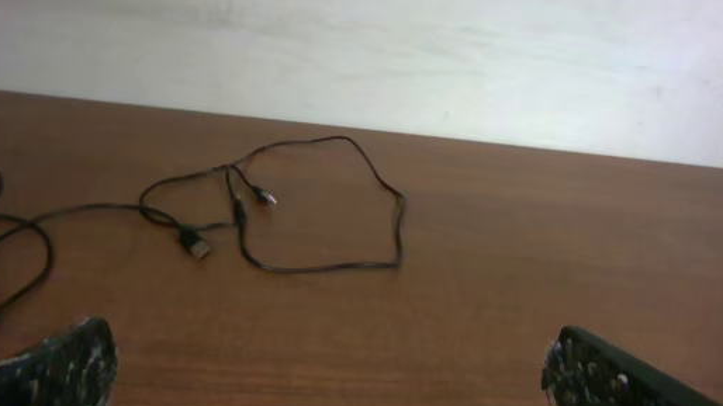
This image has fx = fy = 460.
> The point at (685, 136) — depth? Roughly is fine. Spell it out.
six hundred forty-seven millimetres
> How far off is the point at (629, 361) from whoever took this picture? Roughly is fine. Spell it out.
seventy-nine millimetres
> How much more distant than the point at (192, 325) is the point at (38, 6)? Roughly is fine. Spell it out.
two hundred thirty-six millimetres
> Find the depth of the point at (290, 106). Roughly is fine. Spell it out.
six hundred eighteen millimetres
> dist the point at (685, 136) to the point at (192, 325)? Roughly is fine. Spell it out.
six hundred eighty-four millimetres
